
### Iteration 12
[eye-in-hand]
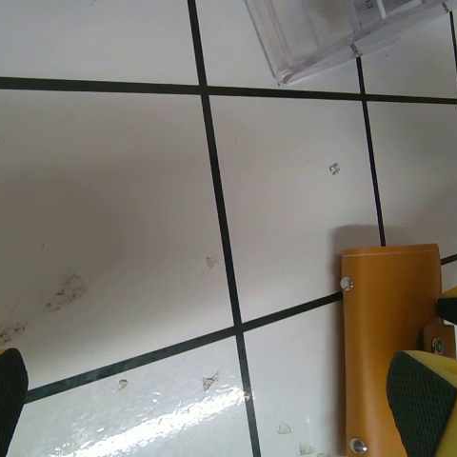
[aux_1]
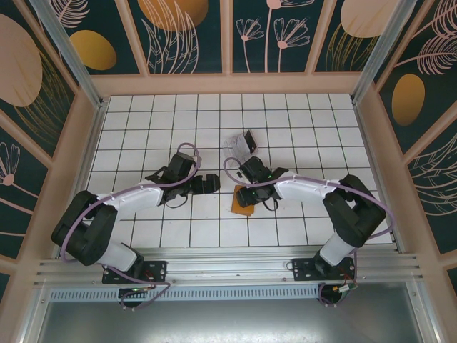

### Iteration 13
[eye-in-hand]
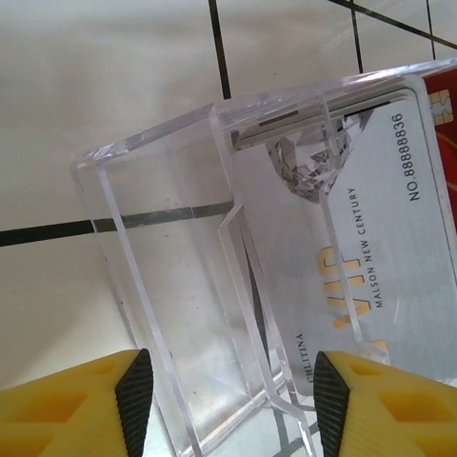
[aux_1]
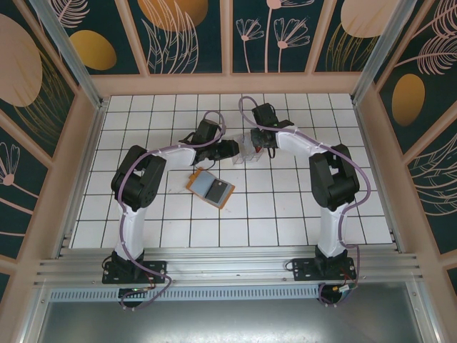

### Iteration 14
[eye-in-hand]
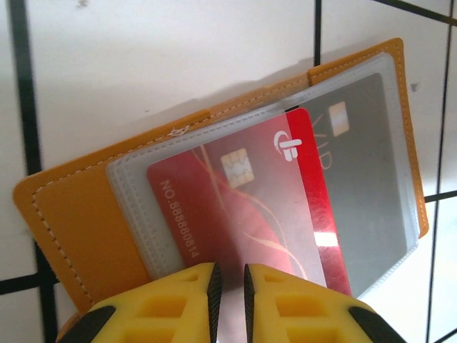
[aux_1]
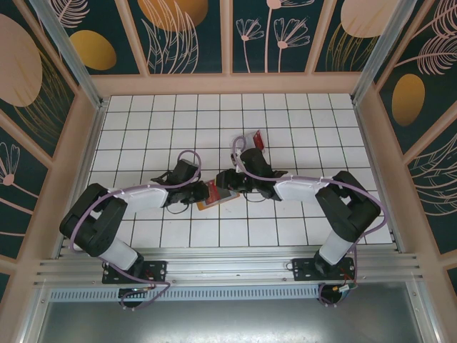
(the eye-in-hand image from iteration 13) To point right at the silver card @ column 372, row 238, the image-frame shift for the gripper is up.
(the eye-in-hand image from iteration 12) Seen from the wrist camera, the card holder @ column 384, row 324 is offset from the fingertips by 84 mm to the right.
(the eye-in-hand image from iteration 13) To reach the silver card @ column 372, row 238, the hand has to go right.
